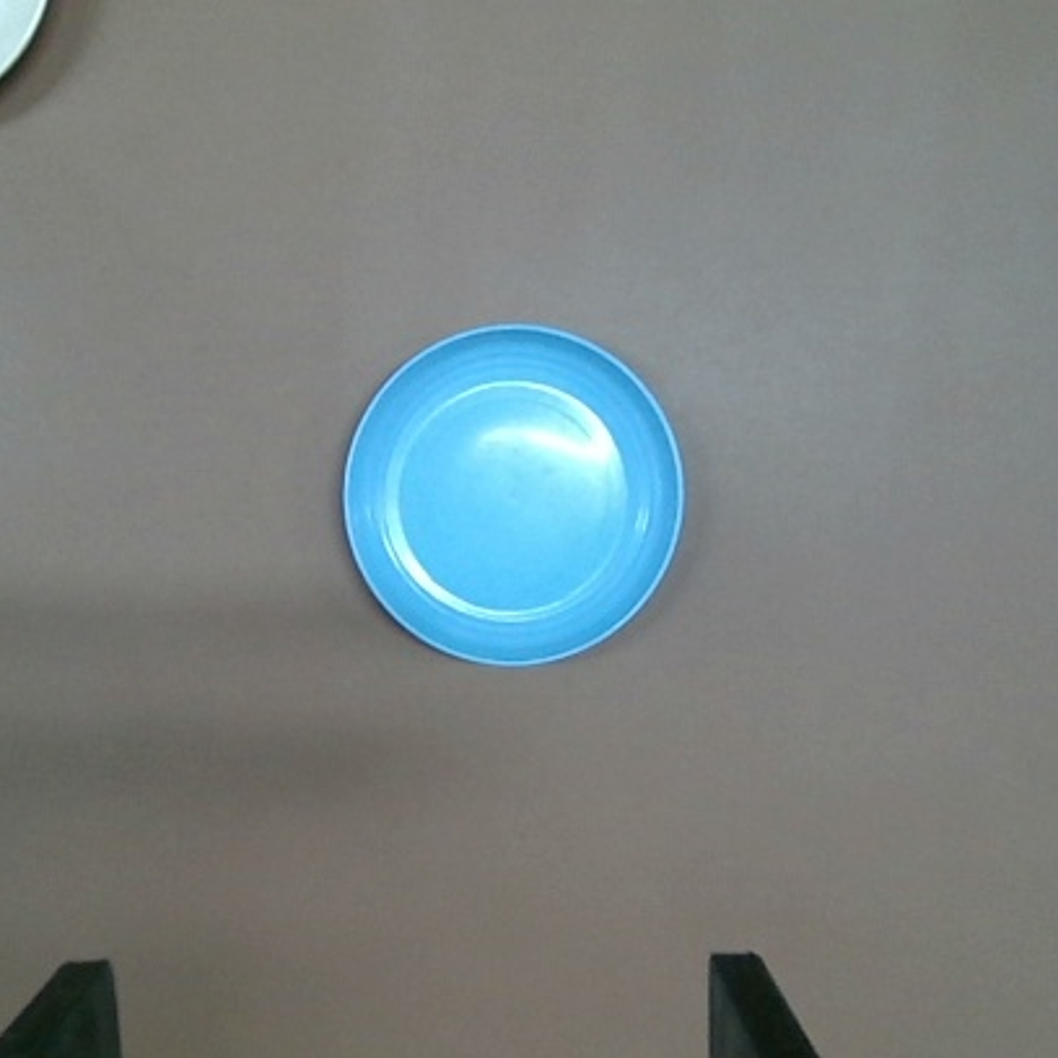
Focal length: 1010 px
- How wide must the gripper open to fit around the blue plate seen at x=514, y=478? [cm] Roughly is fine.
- 20 cm
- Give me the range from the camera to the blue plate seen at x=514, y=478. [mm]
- 600 mm
